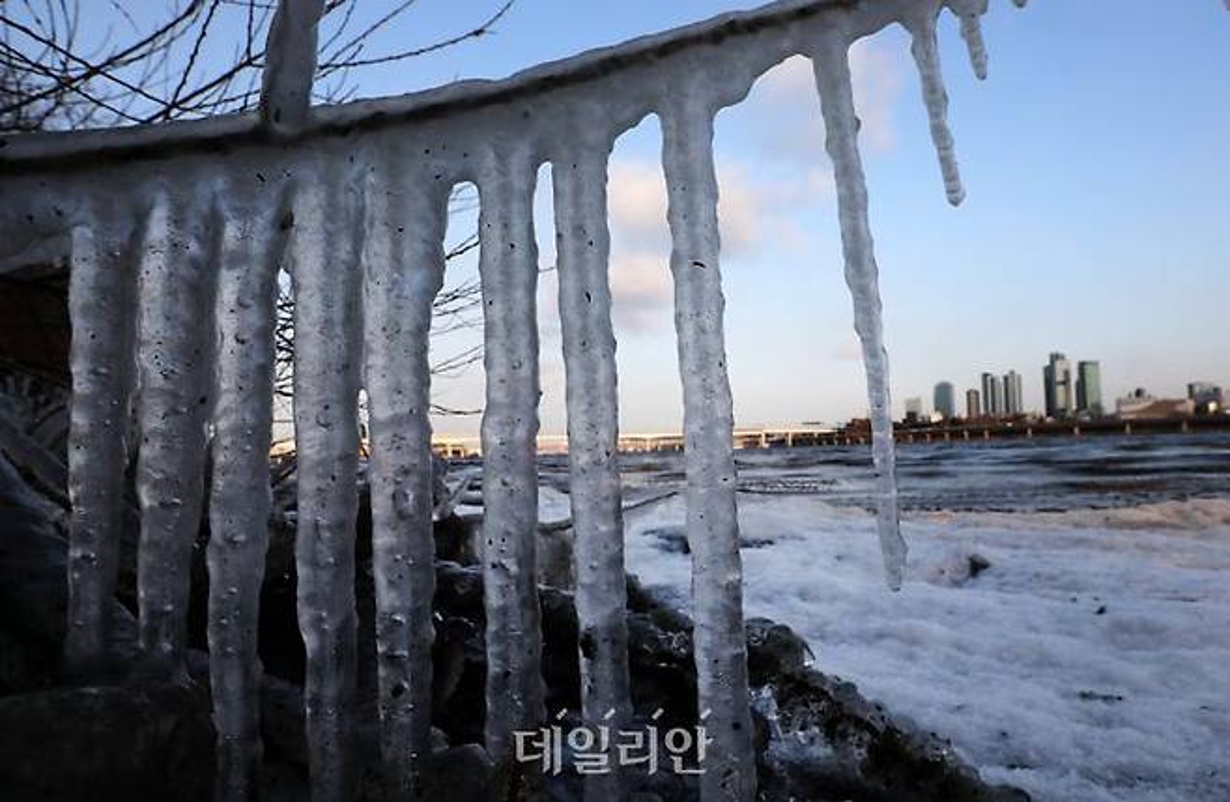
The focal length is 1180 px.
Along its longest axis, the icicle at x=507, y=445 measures 38.4 cm.
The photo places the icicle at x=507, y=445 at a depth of 71.7 cm.
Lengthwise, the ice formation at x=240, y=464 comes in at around 38.6 cm.
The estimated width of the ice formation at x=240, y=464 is 3.2 cm.
